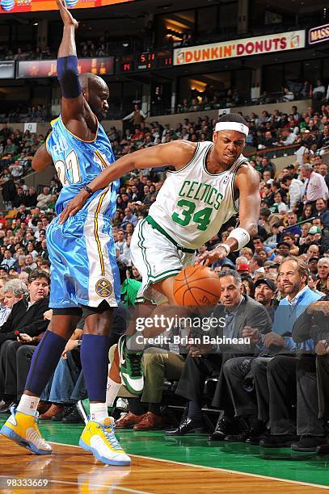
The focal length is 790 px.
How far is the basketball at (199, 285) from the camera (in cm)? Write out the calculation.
Edges: (173, 285), (220, 285)
Actual span across the view ≈ 27.5 cm
Span in pixels = 220 - 173 = 47 px
Distance from the camera = focal length × actual span / span in pixels = 790 × 27.5 / 47 = 462.2 cm
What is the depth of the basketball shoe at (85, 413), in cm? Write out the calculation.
Edges: (77, 412), (113, 407)
Actual span across the view ≈ 31.7 cm
Span in pixels = √((113 - 77)² + (412 - 407)²) = 36 px
Distance from the camera = focal length × actual span / span in pixels = 790 × 31.7 / 36 = 695.6 cm
